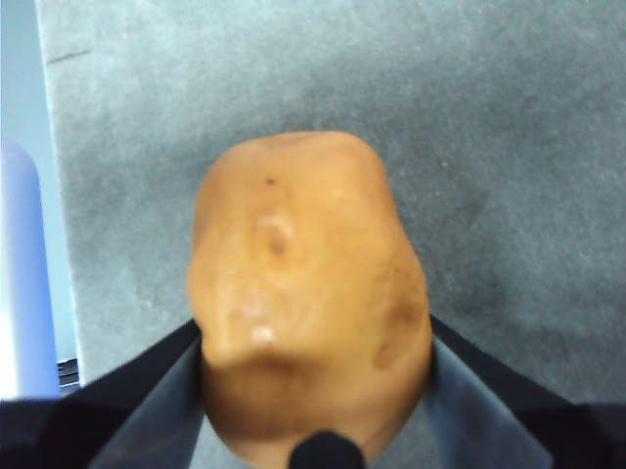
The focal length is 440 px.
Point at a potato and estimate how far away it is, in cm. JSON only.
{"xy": [308, 302], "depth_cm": 8.6}
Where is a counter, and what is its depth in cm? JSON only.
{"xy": [489, 147], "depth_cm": 15.3}
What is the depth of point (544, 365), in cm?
13.7
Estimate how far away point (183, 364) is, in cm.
8.9
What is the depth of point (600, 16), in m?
0.15
